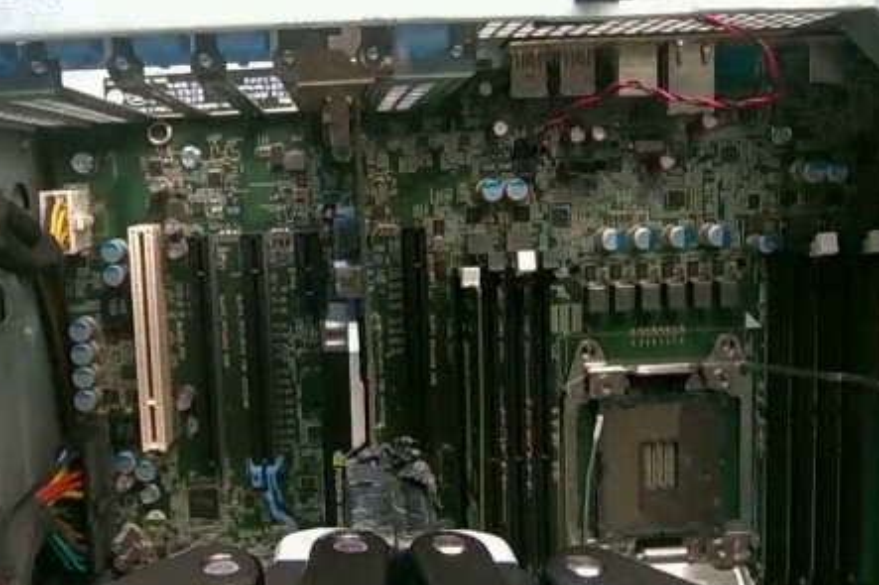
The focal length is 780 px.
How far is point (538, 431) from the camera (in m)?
0.307
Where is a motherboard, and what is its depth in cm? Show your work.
Position in the image: (514, 294)
Opposite edges: (70, 313), (776, 313)
Apparent size = 776 - 70 = 706 px
True size ~ 27.8 cm
Distance = focal length * true size / apparent size = 780 * 27.8 / 706 = 30.7 cm
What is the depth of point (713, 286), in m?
0.303
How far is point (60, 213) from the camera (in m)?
0.276
